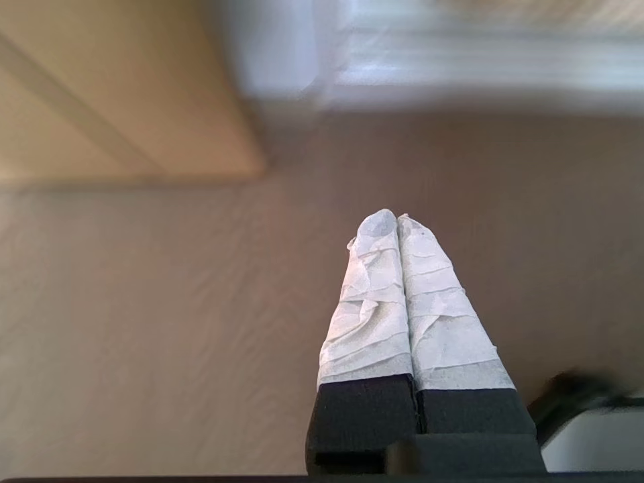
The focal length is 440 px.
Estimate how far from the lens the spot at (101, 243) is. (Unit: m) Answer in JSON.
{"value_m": 0.697}

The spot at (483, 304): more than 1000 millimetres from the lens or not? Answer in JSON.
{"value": false}

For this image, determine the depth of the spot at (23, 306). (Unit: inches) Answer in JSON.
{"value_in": 26.9}

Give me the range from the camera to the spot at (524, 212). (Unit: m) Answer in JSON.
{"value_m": 0.698}

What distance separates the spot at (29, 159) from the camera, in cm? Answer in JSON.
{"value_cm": 61.6}

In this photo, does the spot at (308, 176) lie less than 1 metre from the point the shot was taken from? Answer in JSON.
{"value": true}

